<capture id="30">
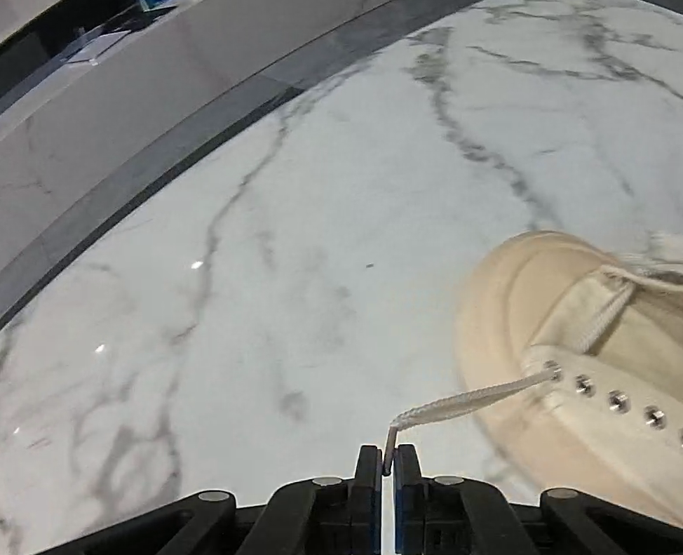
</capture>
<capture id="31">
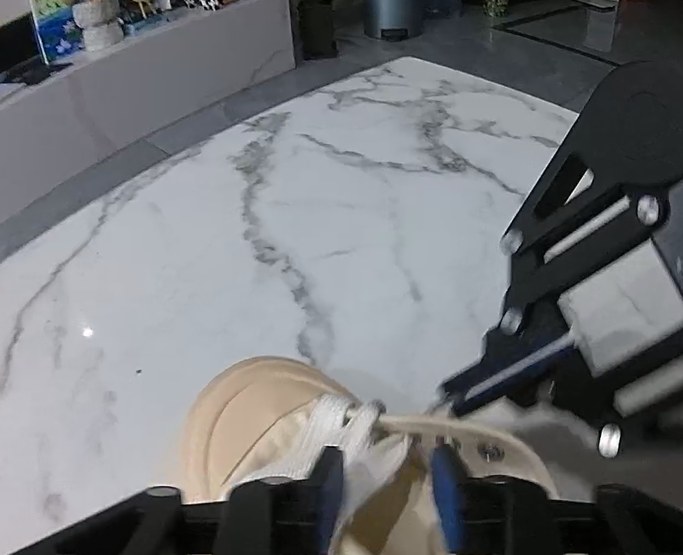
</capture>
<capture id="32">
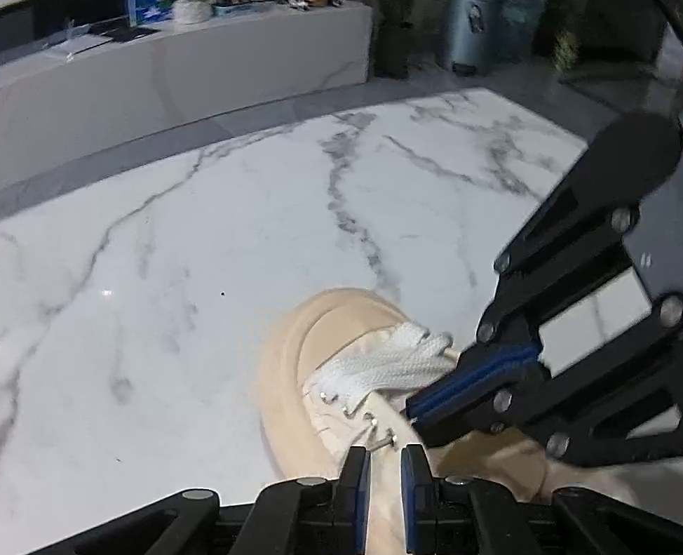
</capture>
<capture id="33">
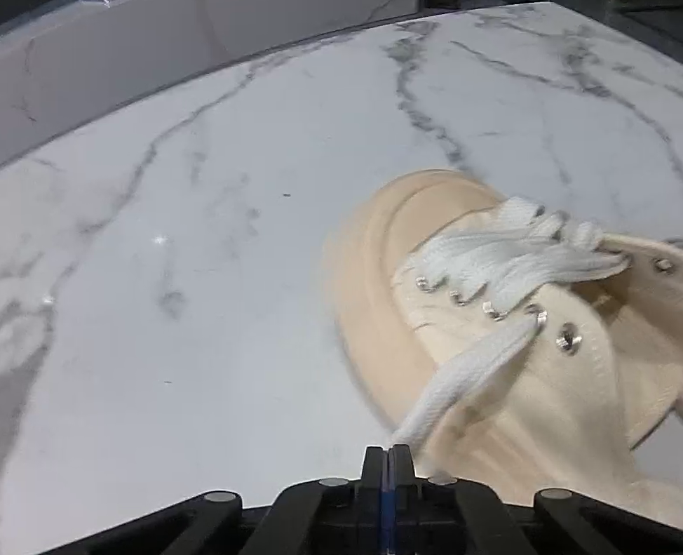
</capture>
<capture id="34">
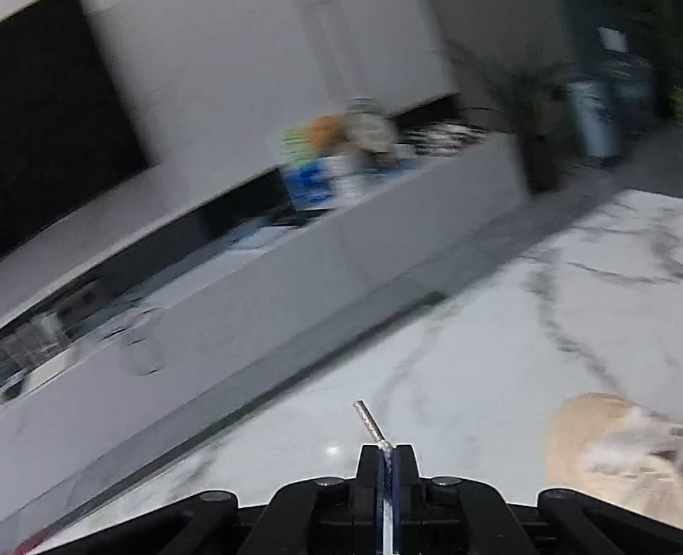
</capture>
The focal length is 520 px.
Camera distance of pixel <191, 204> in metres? Around 1.745 metres
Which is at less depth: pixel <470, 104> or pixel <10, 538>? Pixel <10, 538>
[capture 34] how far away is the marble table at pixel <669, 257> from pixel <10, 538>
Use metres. Around 1.878 metres
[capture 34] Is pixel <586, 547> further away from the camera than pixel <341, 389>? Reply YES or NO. NO
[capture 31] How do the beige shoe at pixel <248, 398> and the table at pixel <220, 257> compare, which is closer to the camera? The beige shoe
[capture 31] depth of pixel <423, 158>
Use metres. Around 0.488 metres
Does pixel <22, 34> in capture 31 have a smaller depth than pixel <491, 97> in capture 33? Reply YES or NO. NO
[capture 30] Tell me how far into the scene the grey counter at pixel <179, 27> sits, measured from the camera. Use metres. Around 1.303 metres
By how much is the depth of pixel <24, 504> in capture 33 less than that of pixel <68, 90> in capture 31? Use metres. 1.054 metres
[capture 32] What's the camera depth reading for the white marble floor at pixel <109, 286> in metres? Around 0.388 metres
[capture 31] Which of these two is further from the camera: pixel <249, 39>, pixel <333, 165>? Pixel <249, 39>
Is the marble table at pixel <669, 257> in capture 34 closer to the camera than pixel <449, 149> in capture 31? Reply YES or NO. NO
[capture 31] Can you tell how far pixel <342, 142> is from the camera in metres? Around 0.524 metres
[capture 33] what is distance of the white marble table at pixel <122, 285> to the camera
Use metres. Around 0.297 metres
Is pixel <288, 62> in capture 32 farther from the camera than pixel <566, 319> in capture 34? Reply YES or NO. YES
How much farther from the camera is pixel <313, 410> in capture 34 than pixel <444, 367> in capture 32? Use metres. 0.379 metres
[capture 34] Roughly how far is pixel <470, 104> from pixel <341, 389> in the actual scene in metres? Around 1.760 metres
